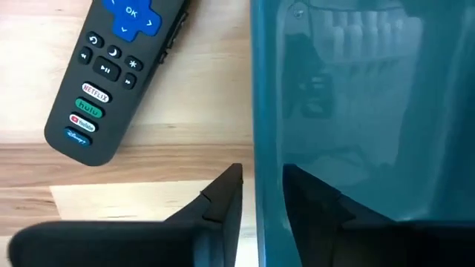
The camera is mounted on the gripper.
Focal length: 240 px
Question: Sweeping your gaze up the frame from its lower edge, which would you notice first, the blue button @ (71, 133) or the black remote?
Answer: the blue button

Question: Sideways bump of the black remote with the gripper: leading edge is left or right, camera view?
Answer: left

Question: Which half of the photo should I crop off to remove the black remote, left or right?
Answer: left

